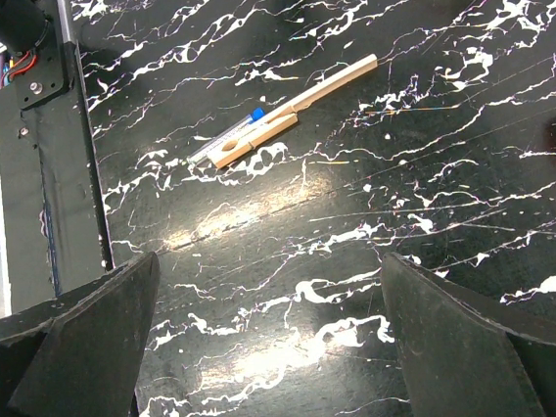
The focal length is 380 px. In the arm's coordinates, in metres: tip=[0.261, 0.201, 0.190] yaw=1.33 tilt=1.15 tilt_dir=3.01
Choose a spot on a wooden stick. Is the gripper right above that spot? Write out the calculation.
Wooden stick: at (283, 116)
Going straight down, the gripper lands at: (327, 289)
Offset right in the image ≈ -0.031 m
Offset up in the image ≈ 0.154 m
Image right, in the arm's axes = (cos(yaw), sin(yaw)) = (cos(1.33), sin(1.33)) = (0.238, 0.971)
Image up, in the arm's axes = (-sin(yaw), cos(yaw)) = (-0.971, 0.238)
Move = offset right × image right + offset up × image up = -0.031 × (0.238, 0.971) + 0.154 × (-0.971, 0.238) = (-0.157, 0.007) m
Target = tip + move = (0.261, 0.201) + (-0.157, 0.007) = (0.104, 0.208) m
Distance to move = √((-0.157)² + 0.007²) = 0.157 m
Lined up (within 0.02 m)? 0.157 ≥ 0.02, so no
